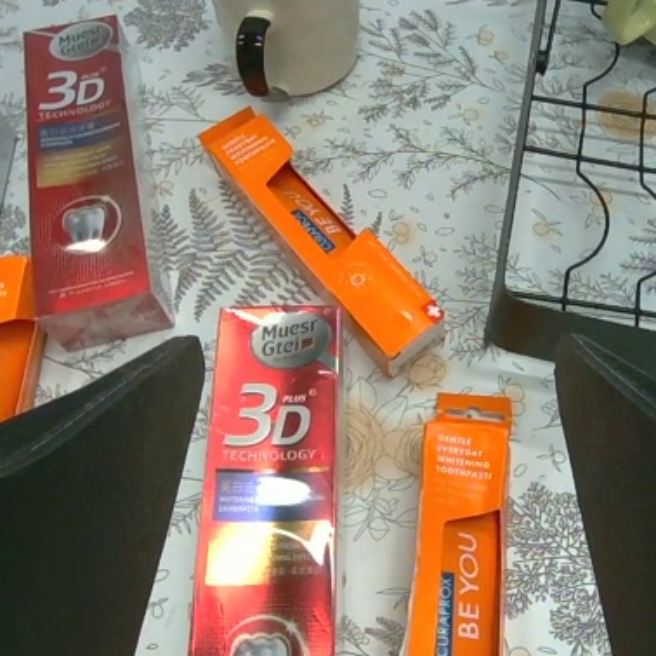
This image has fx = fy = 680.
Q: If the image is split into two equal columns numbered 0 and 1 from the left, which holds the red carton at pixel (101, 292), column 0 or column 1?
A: Column 0
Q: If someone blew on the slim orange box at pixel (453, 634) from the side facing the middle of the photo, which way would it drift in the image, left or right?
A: Right
